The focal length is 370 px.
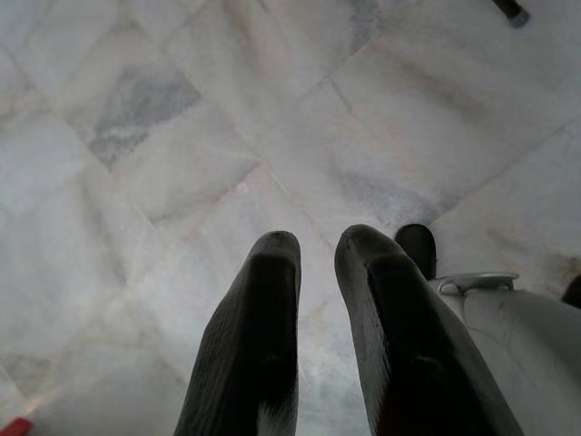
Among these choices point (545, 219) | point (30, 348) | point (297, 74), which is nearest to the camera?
point (545, 219)

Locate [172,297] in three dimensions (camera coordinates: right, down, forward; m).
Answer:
(-0.238, 0.157, 0.734)

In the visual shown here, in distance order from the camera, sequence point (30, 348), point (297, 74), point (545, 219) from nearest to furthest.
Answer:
point (545, 219)
point (297, 74)
point (30, 348)

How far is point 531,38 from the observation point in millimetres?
623

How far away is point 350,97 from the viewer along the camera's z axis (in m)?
0.675

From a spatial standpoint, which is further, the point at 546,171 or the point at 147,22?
the point at 147,22

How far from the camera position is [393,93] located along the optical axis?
66.1 cm

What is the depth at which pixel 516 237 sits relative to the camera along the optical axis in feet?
2.042

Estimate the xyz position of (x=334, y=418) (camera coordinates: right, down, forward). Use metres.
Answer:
(0.074, 0.364, 0.674)

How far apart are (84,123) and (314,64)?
493 millimetres

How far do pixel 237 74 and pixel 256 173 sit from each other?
194mm

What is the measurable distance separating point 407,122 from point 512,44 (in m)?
0.213

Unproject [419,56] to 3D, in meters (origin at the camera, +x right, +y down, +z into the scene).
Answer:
(0.222, -0.284, 0.654)

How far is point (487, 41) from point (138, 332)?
2.772 feet

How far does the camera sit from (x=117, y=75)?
76.4 cm

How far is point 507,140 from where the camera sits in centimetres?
62.7

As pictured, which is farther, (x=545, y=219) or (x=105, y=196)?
(x=105, y=196)

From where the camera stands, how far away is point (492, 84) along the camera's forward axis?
632mm

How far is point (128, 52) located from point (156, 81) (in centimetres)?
9.3

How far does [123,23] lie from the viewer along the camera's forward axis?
76.5cm

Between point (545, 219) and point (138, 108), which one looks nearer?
point (545, 219)

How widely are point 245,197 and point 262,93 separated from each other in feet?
0.657

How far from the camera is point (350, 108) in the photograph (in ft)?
2.213
